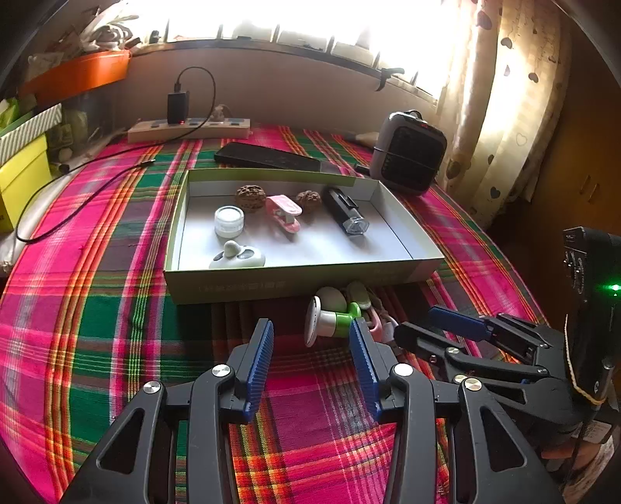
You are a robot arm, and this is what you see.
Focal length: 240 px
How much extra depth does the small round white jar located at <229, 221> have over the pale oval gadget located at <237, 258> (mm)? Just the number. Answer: 37
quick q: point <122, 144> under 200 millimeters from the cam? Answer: no
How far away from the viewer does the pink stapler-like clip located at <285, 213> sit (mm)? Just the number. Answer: 221
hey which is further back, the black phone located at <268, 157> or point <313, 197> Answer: black phone located at <268, 157>
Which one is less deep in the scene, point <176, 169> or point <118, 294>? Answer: point <118, 294>
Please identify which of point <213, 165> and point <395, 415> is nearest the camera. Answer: point <395, 415>
